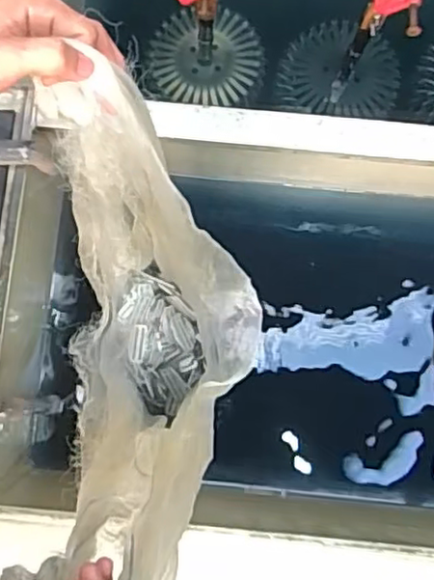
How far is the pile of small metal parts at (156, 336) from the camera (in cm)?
102.6
